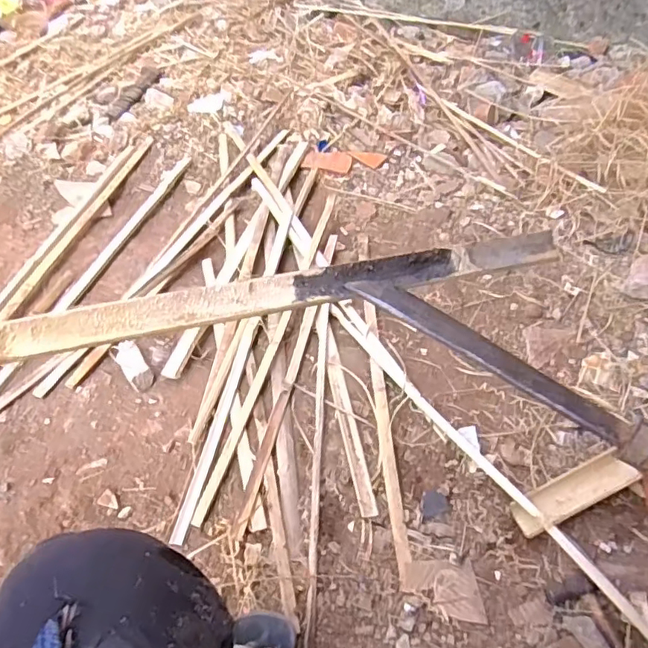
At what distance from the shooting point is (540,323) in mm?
1072

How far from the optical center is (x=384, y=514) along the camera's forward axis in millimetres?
824

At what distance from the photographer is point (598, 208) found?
4.046ft

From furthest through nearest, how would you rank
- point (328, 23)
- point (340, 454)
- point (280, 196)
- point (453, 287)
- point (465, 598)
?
point (328, 23)
point (280, 196)
point (453, 287)
point (340, 454)
point (465, 598)

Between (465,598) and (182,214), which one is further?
(182,214)

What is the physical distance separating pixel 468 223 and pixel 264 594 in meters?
0.86

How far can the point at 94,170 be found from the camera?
4.634 feet

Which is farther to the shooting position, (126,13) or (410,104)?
(126,13)

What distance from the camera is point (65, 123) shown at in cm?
154.3

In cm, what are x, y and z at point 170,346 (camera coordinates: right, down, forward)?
(-28.7, 4.3, 103.7)

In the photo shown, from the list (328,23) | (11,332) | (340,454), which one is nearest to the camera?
(11,332)

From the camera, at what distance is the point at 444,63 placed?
1629 mm

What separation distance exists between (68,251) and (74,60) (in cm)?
94.3

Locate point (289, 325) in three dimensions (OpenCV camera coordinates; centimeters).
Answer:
(-6.5, 0.3, 104.0)

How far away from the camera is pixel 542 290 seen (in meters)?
1.13

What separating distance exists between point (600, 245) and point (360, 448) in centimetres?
72.9

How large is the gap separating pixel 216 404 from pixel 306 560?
11.83 inches

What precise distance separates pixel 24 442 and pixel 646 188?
1326 mm

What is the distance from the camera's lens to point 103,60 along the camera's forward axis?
1787 millimetres

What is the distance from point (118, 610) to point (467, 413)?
701 mm

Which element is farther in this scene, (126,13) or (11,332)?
(126,13)

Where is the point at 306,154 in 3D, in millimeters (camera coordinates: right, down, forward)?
(-44, -426, 1390)

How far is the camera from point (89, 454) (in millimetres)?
907
